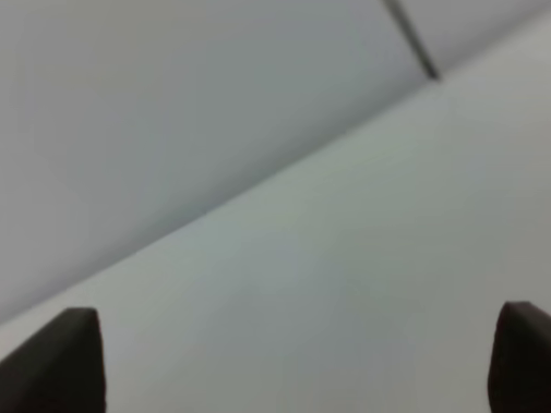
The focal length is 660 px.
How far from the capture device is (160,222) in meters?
0.51

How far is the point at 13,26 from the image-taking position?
1.312ft

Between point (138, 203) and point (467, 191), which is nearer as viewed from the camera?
point (467, 191)

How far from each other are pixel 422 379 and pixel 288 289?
0.11 meters

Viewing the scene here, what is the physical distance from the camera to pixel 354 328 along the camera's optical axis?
0.31 meters

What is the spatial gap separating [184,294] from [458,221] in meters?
0.18

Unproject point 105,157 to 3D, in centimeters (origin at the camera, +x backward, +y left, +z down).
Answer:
(-46.9, 12.0, -3.5)

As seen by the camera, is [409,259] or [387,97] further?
[387,97]

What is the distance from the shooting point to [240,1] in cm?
41.9

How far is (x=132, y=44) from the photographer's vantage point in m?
0.42

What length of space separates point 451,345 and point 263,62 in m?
0.25

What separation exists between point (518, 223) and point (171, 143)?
25.9cm

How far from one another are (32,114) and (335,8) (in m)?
0.21

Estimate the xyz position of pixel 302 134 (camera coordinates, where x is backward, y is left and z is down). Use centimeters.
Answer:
(-48.8, -2.0, -5.3)

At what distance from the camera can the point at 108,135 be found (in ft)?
1.51

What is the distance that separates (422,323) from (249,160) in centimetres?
23.8

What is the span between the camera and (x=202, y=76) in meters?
0.45

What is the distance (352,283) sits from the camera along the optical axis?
1.082 ft

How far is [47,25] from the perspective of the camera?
40.4 cm

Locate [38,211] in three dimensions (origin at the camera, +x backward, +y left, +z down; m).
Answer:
(-0.487, 0.172, 0.004)

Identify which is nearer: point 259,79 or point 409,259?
point 409,259
